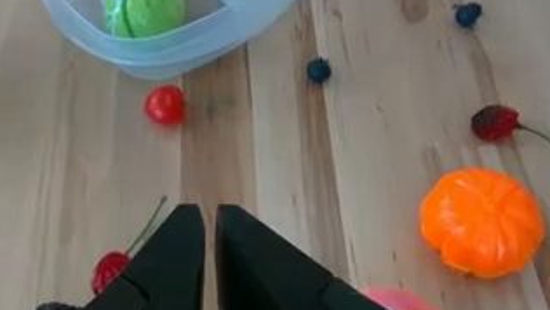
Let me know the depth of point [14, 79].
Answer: 36.9 centimetres.
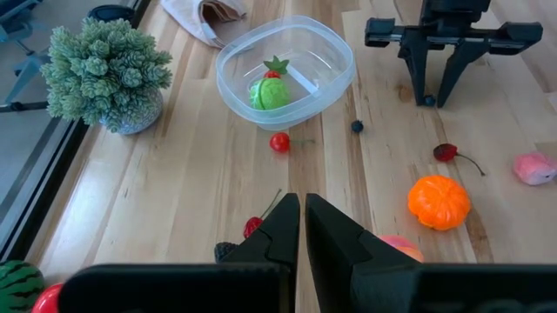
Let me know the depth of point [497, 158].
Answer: 30.3 centimetres.
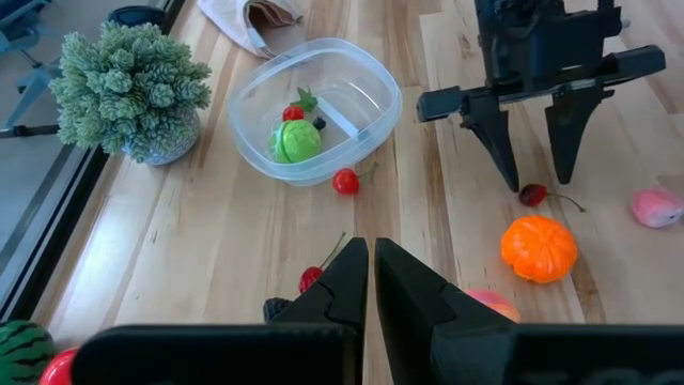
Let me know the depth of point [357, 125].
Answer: 39.8 centimetres.
